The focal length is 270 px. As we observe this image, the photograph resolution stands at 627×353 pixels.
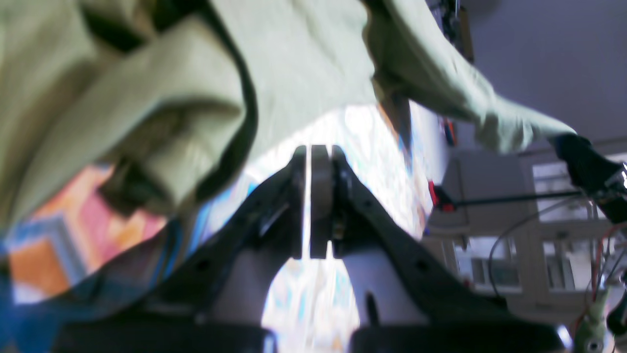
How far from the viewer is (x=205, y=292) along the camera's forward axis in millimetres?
54

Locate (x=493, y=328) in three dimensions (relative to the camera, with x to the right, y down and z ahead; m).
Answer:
(0.028, 0.024, 0.042)

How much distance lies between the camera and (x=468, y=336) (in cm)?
4.1

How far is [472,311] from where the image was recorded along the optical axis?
55mm

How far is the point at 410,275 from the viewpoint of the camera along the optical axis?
0.061 meters

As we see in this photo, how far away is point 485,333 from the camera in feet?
0.135

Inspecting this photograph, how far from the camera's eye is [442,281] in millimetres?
61

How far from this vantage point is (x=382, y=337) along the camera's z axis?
1.61 inches

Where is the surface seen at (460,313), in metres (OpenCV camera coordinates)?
(0.029, 0.027, 0.054)

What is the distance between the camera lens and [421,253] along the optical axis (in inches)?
2.69

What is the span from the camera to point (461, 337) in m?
0.040

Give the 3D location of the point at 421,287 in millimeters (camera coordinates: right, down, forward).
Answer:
(23, 24, 58)
